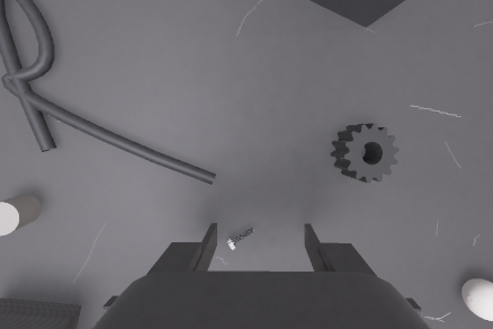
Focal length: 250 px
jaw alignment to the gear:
Right: 71 millimetres, then up: 48 millimetres
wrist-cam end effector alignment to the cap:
Left: 119 millimetres, then up: 21 millimetres
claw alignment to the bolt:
Left: 13 millimetres, then down: 3 millimetres
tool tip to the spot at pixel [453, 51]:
181 millimetres
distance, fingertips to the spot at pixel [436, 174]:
130 millimetres
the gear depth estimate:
155 millimetres
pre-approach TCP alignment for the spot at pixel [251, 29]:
Left: 6 millimetres, then up: 123 millimetres
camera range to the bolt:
147 millimetres
